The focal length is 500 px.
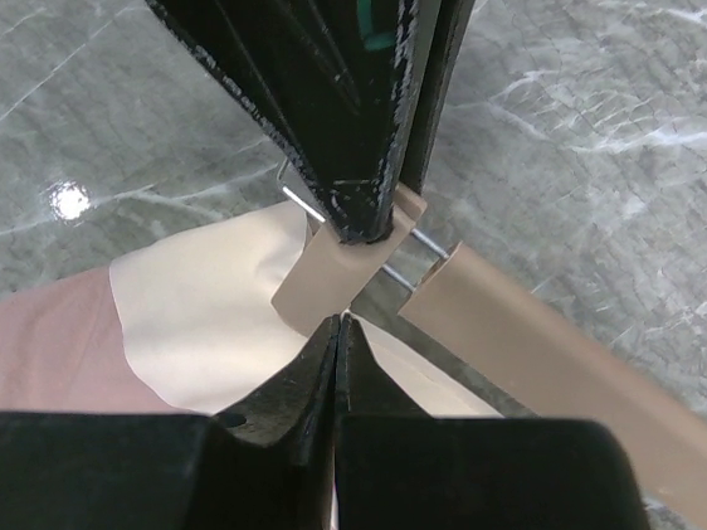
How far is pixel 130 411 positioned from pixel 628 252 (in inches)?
8.28

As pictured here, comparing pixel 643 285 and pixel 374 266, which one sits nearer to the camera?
pixel 374 266

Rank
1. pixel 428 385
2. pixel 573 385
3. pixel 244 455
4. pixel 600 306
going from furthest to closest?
pixel 600 306, pixel 428 385, pixel 573 385, pixel 244 455

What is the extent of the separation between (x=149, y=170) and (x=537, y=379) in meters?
0.161

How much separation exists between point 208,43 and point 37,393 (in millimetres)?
151

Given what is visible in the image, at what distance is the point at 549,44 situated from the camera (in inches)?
8.28

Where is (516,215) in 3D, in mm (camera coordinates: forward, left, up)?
(206, -68, 21)

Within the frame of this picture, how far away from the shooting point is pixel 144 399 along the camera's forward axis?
0.183 metres

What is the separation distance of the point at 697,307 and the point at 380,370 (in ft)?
0.586

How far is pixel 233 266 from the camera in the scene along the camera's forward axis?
18.6cm

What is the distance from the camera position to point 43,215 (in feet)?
0.631

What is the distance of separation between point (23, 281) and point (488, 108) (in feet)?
0.652

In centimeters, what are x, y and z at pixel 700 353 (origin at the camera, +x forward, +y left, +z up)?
(20.9, -14.9, -3.8)

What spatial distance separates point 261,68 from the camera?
0.352ft

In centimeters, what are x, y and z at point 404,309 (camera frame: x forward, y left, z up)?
(14.2, -1.5, -1.3)

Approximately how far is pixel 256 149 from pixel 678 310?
19.1 centimetres

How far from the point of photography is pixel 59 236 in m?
0.193

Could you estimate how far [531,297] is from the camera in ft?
0.427

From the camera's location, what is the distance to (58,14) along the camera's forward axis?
0.644ft

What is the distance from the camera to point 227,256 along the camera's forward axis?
7.35 inches

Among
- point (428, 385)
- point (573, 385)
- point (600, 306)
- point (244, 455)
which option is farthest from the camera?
point (600, 306)

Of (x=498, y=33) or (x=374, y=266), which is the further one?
(x=498, y=33)

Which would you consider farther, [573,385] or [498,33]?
[498,33]
